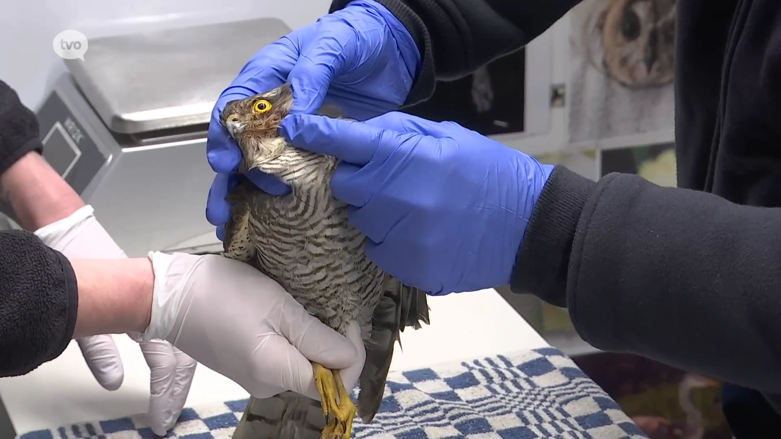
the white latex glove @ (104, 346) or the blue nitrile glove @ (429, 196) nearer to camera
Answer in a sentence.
Depth-wise, of the white latex glove @ (104, 346) and the blue nitrile glove @ (429, 196), the nearer is the blue nitrile glove.
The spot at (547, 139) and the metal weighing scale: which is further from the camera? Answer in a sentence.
Of the spot at (547, 139) and the metal weighing scale, the one sitting further away is the spot at (547, 139).
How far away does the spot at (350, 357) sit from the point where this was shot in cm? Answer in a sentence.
The spot at (350, 357) has a depth from the camera of 79.0 centimeters.
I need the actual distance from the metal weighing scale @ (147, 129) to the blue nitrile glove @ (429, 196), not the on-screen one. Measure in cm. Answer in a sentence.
As the crow flies, the metal weighing scale @ (147, 129) to the blue nitrile glove @ (429, 196) is 37.5 centimeters.
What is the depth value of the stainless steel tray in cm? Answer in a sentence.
In camera coordinates, the stainless steel tray has a depth of 105.2 centimeters.
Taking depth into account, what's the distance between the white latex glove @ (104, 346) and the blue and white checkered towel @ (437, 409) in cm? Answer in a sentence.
In the real scene, the white latex glove @ (104, 346) and the blue and white checkered towel @ (437, 409) are separated by 28.6 centimeters, point to point.
